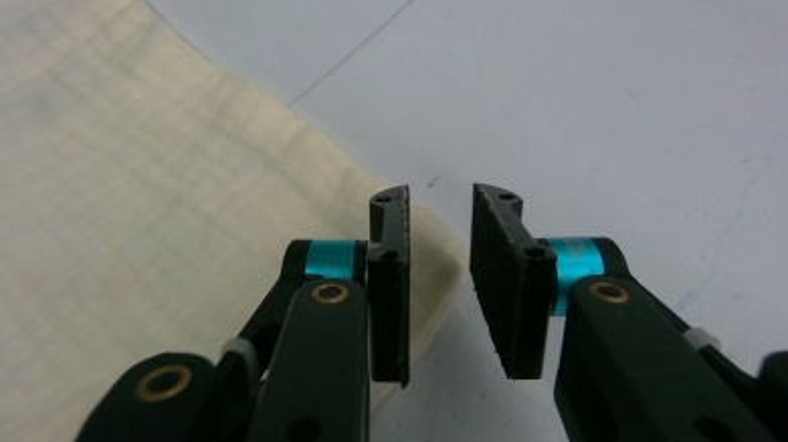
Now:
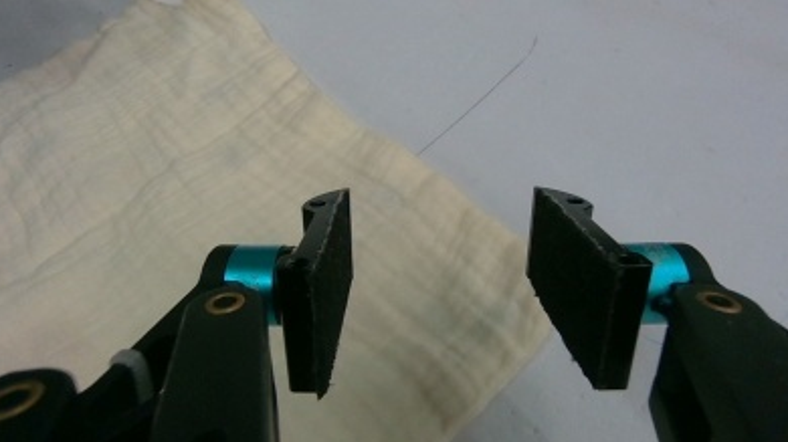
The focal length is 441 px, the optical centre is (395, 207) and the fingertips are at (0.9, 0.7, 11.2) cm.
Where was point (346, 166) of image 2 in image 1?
[196, 120]
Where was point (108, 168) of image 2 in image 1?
out of view
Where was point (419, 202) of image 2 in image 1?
[287, 163]
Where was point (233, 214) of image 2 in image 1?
[37, 186]
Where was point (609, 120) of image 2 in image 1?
[521, 61]
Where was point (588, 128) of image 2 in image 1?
[498, 70]
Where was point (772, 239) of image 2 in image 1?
[694, 194]
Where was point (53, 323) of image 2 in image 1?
out of view
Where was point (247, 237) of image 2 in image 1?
[56, 215]
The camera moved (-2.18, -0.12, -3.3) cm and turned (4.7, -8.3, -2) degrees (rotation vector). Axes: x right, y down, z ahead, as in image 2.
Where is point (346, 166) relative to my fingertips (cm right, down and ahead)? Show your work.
Match in image 1: (196, 120)
Lens distortion: small
Corrected for the turn = (196, 120) rotated by (-4.7, 8.3, 2) degrees = (273, 155)
Parallax in x = 273 - 346 = -73 px
Pixels from centre = 273 - 395 = -122 px
Depth = (focal length · move right - pixels from centre · move ahead) / parallax = (441 · (-2.18) - (-122) · (-3.3)) / (-73) = (-961.38 - 402.6) / (-73) = -1363.98 / (-73) = 18.7 cm
Right of the camera = (x - centre x) · depth / focal length = (346 - 395) · 18.7 / 441 = -2.1 cm
Down from the camera = (y - centre y) · depth / focal length = (166 - 207) · 18.7 / 441 = -1.7 cm
Offset = (right, down, depth) - fingertips = (-2.1, -1.7, 18.7) - (0.9, 0.7, 11.2) = (-3.0, -2.4, 7.5) cm
Is that point where the fingertips would close? no
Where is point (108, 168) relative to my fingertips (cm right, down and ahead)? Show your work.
Match in image 1: out of view, so can't triangulate
Estimated depth ≈ 20.1 cm
Right of the camera = (x - centre x) · depth / focal length = (108 - 395) · 20.1 / 441 = -13.1 cm
Down from the camera = (y - centre y) · depth / focal length = (168 - 207) · 20.1 / 441 = -1.8 cm
Offset = (right, down, depth) - fingertips = (-13.1, -1.8, 20.1) - (0.9, 0.7, 11.2) = (-14.0, -2.5, 8.9) cm
Is that point where the fingertips would close? no
